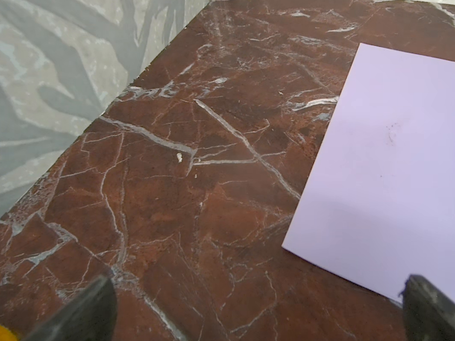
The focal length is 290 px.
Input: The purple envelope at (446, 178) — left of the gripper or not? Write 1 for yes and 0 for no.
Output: 0
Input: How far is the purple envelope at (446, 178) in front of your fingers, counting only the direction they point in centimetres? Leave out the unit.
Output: 9.7
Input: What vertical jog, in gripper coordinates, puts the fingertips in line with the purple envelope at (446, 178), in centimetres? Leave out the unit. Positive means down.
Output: 2.9
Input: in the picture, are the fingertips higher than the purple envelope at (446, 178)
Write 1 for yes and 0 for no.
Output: 0
